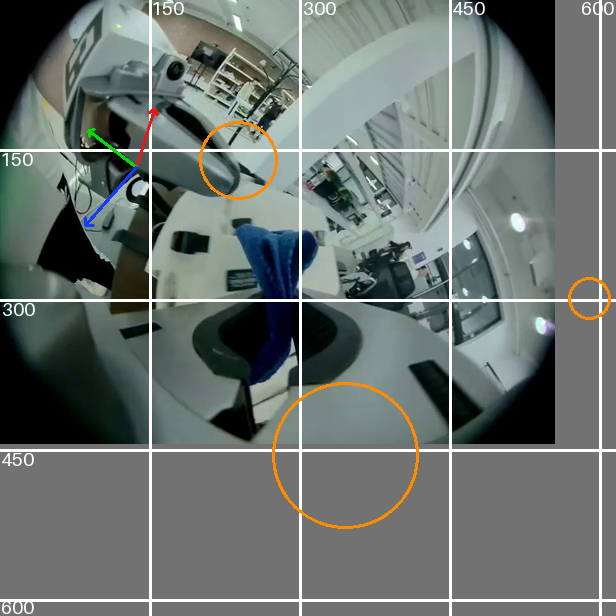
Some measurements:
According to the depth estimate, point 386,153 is 1065 millimeters from the camera.
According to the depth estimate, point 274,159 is 560 millimeters from the camera.
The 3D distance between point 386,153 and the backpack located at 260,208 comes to 1610 millimeters.
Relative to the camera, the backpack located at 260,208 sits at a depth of 211 millimeters.
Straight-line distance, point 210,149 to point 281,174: 607 millimeters.
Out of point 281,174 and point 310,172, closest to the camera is point 281,174.
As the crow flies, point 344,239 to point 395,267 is 1553 millimeters.
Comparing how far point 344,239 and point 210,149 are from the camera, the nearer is point 210,149.
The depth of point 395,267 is 956 millimeters.
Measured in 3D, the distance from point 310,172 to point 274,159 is 351 millimeters.
